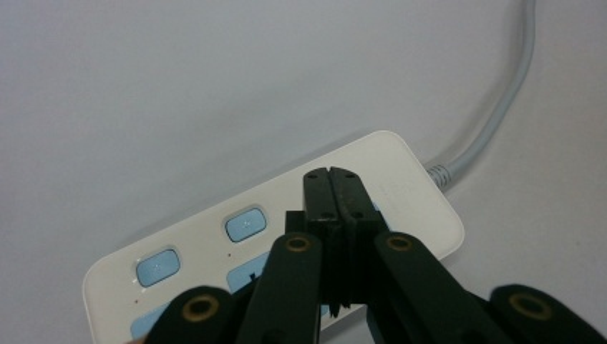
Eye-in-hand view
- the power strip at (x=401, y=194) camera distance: 0.16 metres
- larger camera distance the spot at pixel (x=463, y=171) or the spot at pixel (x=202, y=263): the spot at pixel (x=463, y=171)
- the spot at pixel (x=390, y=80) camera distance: 0.22 metres
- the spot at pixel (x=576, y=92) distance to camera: 0.22 metres
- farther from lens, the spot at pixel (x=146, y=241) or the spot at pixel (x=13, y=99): the spot at pixel (x=13, y=99)
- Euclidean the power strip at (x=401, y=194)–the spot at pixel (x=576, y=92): 0.17 metres
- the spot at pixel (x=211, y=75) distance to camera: 0.21 metres
